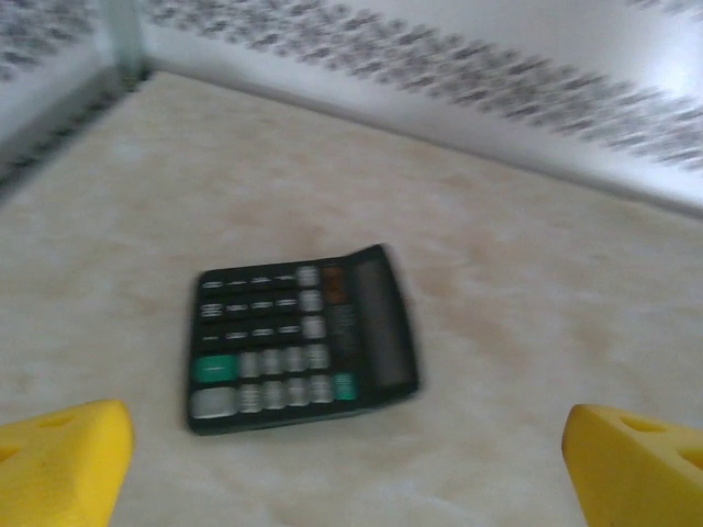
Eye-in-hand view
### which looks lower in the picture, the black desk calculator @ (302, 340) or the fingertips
The fingertips

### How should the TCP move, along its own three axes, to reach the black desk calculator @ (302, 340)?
Left by 0.029 metres, down by 0.093 metres, forward by 0.160 metres

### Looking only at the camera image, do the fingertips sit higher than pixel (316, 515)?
Yes

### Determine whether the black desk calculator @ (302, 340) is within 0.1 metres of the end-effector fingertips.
No

